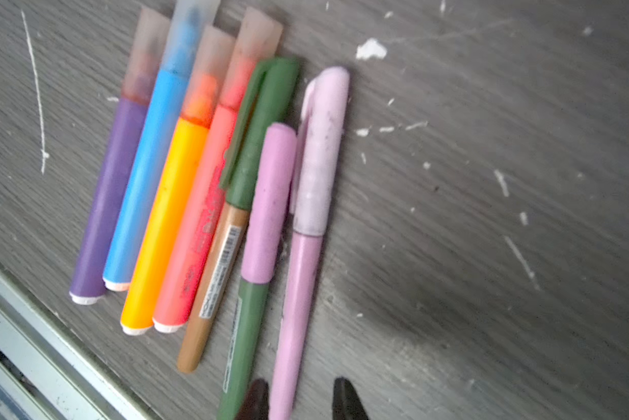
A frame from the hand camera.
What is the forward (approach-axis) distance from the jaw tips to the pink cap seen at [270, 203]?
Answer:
5.0 cm
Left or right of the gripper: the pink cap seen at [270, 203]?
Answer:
left
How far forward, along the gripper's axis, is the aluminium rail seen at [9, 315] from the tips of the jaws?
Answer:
8.9 cm
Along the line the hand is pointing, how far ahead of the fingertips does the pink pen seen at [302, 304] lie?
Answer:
4.0 cm
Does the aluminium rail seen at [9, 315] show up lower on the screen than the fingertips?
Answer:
no
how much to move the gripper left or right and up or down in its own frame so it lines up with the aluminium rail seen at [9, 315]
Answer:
left 17.9 cm, down 6.0 cm
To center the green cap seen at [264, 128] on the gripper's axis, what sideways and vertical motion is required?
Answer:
left 1.8 cm, up 5.2 cm
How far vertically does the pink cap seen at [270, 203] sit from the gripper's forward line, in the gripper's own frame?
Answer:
up 3.0 cm
